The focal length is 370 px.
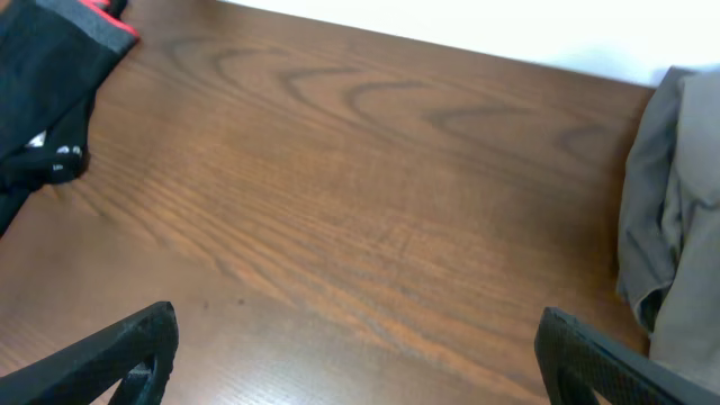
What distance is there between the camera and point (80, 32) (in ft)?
1.73

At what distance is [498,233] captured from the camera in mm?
356

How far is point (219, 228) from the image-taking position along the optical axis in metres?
0.40

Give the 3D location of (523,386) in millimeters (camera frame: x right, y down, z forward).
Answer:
(141, 157, 306)

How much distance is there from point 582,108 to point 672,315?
232 millimetres

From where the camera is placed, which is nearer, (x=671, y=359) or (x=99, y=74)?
(x=671, y=359)

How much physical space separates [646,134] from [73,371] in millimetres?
416

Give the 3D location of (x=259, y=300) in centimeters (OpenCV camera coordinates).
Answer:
(-9.8, 10.1, 36.7)

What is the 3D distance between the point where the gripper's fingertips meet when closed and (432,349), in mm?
262

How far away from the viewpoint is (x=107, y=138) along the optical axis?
1.562 ft

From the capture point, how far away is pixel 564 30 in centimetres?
37.1

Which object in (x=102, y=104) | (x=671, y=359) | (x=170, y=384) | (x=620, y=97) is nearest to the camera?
(x=671, y=359)

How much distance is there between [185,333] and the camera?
0.37m

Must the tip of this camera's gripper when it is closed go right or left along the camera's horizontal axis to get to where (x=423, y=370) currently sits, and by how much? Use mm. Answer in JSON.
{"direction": "right", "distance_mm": 60}

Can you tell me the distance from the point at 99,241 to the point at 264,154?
0.710 ft

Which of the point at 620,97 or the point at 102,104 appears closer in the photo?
the point at 620,97

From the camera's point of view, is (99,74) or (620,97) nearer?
(620,97)

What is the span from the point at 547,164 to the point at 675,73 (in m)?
0.15

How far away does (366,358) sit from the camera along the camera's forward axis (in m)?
0.33

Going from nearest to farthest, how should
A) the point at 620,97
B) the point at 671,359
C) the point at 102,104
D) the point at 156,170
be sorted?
the point at 671,359
the point at 620,97
the point at 156,170
the point at 102,104

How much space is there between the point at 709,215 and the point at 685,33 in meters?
0.18

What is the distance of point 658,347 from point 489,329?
0.12 meters

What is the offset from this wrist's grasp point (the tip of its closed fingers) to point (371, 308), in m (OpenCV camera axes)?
(0.015, 0.068, 0.254)

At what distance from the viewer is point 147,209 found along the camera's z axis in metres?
0.43

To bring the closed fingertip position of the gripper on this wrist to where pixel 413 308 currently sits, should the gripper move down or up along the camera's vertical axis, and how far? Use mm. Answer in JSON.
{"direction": "down", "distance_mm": 67}

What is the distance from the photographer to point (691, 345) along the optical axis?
0.766 feet

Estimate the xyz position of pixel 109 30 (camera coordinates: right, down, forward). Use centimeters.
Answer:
(-36.2, -24.9, 53.0)
